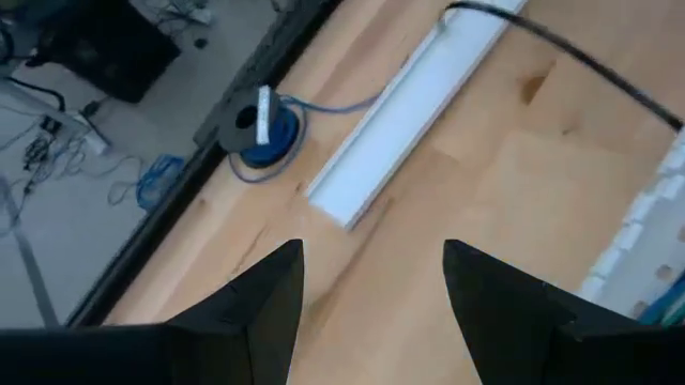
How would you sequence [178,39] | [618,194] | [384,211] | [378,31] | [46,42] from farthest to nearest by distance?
1. [178,39]
2. [46,42]
3. [378,31]
4. [384,211]
5. [618,194]

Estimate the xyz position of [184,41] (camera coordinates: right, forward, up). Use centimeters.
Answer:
(-108.8, 233.0, 105.2)

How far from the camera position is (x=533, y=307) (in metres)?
0.064

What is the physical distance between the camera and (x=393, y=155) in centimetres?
27.4

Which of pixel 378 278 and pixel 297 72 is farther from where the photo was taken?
pixel 297 72

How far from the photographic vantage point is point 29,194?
237.8cm

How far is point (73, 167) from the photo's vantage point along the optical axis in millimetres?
2282

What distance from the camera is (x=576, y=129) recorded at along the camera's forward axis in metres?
0.224

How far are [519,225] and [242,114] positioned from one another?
25.2cm

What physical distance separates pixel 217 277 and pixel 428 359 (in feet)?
0.610

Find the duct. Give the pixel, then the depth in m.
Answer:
(654, 231), 0.185 m

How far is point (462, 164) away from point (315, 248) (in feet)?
0.415

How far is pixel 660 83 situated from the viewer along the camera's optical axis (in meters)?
0.214

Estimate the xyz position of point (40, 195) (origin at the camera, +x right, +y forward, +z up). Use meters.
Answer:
(-2.058, 2.311, 0.006)

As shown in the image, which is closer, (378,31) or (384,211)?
(384,211)

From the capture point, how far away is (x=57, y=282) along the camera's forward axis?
184.9 centimetres

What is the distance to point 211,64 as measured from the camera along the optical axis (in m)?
2.074

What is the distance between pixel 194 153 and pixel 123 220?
1795 millimetres
